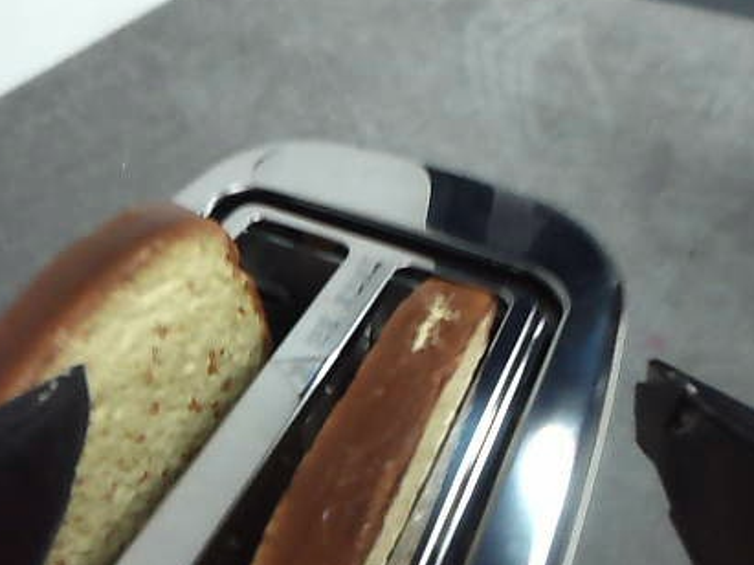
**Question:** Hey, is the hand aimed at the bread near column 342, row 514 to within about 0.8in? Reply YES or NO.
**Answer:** NO

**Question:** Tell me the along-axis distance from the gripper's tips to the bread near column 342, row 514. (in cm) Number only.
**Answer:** 1.1

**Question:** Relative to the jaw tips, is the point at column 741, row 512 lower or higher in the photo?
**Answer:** lower

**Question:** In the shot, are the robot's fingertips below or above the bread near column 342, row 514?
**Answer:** above

